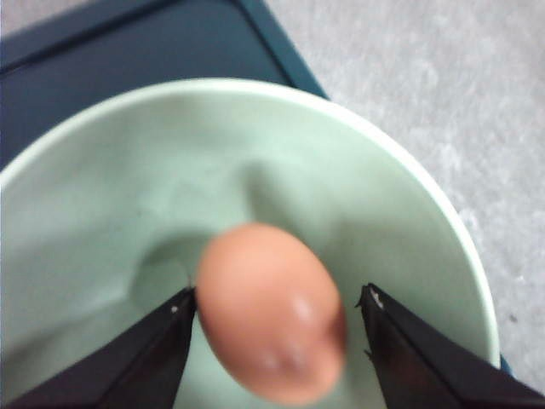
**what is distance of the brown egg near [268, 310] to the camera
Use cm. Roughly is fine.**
11 centimeters.

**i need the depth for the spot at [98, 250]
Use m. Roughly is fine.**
0.13 meters.

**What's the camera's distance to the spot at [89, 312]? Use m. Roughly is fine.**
0.13 meters.

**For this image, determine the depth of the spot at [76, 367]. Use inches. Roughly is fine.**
3 inches.

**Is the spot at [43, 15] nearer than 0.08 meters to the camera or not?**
No.

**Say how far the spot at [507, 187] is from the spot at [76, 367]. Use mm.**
180 millimeters.

